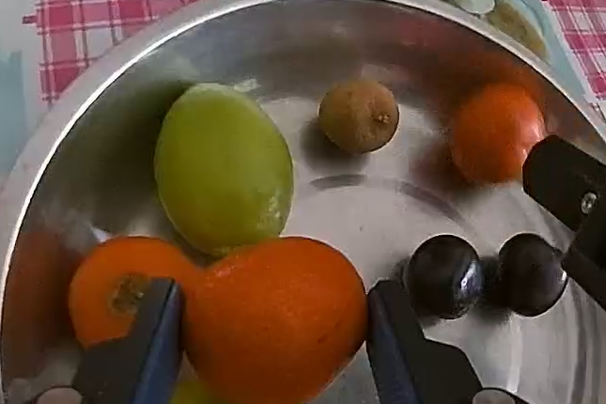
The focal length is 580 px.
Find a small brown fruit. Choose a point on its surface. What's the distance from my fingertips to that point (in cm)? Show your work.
Where the fingertips would meet: pixel (267, 291), depth ≈ 13.1 cm
Small brown fruit: pixel (360, 110), depth ≈ 18.6 cm
Ahead = object depth - fingertip depth = 18.6 - 13.1 = 5.5 cm
Right of the fingertips ≈ 3.0 cm
Down from the fingertips ≈ -4.5 cm
Total distance = √(ahead² + right² + down²) = √(5.5² + 3.0² + (-4.5)²) = 7.7 cm
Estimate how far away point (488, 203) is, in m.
0.208
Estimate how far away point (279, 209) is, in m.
0.160
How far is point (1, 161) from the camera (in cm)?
17.0
